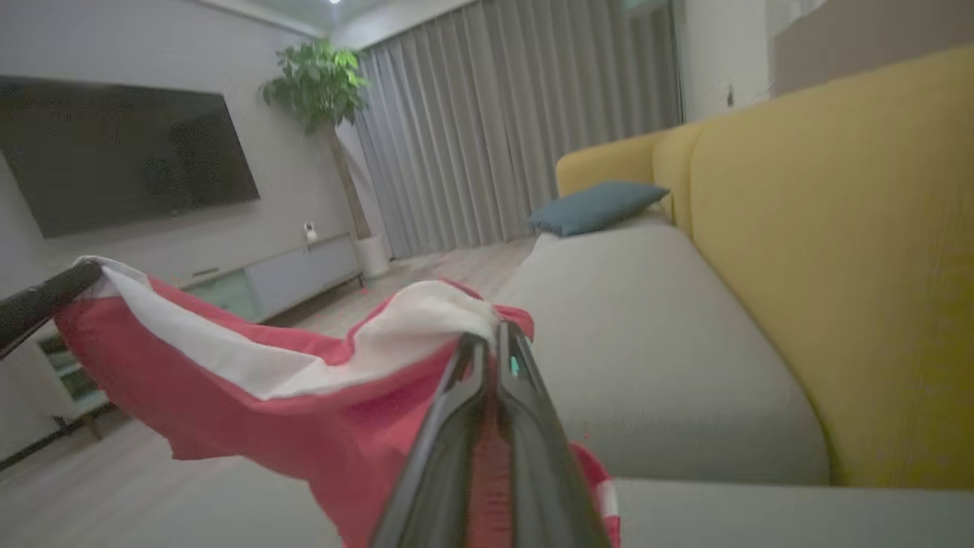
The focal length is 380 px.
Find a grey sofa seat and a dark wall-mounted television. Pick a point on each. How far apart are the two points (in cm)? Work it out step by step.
Grey sofa seat: at (678, 396), depth ≈ 46.5 cm
Dark wall-mounted television: at (123, 153), depth ≈ 194.6 cm
Offset across the image ≈ 240.5 cm
Depth offset = 194.6 − 46.5 = 148.1 cm
Straight-line distance = √(offset across the image² + depth offset²) = √(240.5² + 148.1²) = 282.4 cm
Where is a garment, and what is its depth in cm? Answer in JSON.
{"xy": [302, 400], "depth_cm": 14.4}
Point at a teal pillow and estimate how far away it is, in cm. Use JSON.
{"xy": [590, 210], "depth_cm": 151.4}
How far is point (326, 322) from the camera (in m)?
2.423
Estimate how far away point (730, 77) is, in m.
1.688
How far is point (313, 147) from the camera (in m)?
3.288
